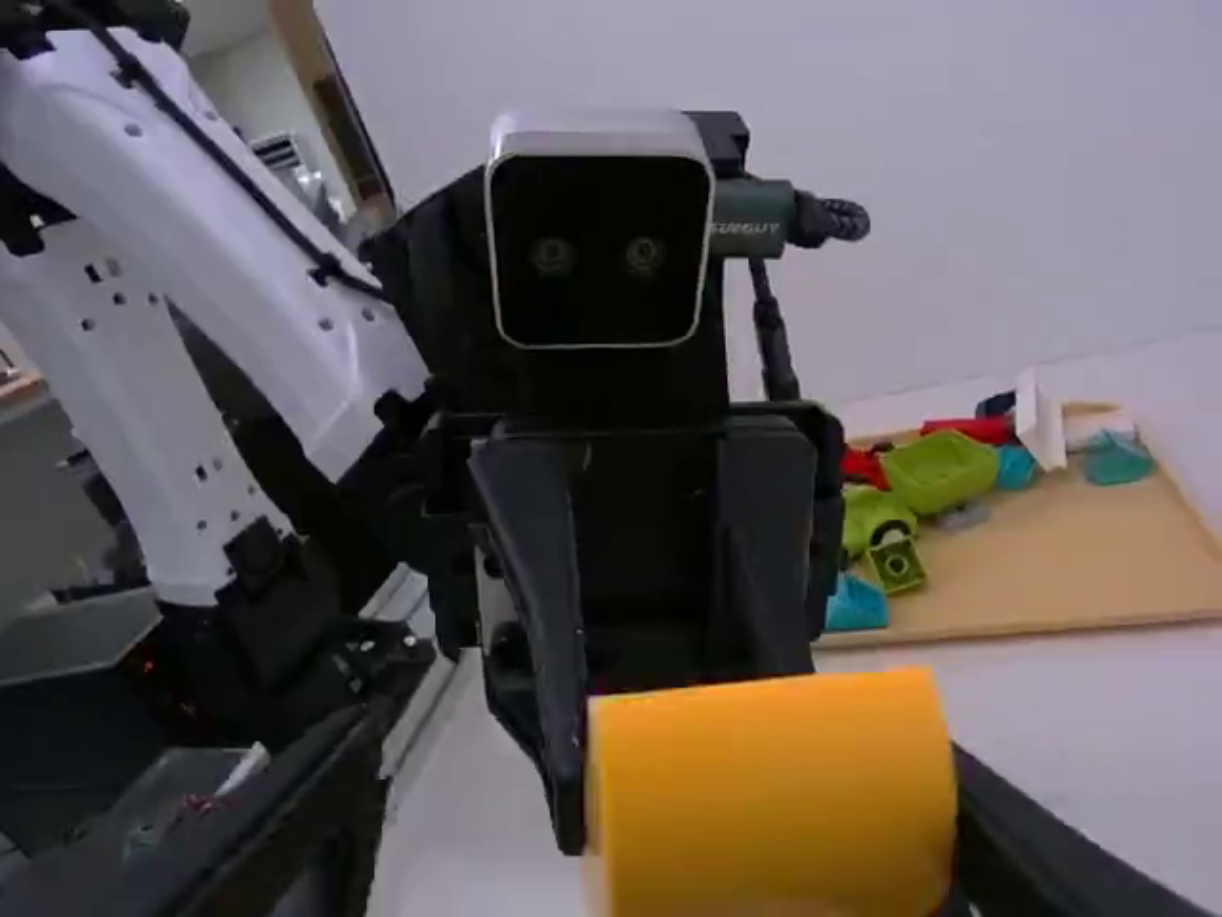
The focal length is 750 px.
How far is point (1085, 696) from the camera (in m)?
0.399
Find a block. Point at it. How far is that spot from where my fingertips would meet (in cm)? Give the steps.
Where the fingertips would meet: at (618, 742), depth ≈ 9.5 cm
Block: at (774, 793), depth ≈ 6.8 cm
Forward = object depth - fingertip depth = 6.8 - 9.5 = -2.7 cm
Right of the fingertips ≈ 1.4 cm
Down from the fingertips ≈ -0.5 cm
Total distance = sqrt(forward^2 + right^2 + down^2) = sqrt((-2.7)^2 + 1.4^2 + (-0.5)^2) = 3.1 cm
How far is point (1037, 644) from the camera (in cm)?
43.9
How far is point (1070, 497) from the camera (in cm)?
53.9
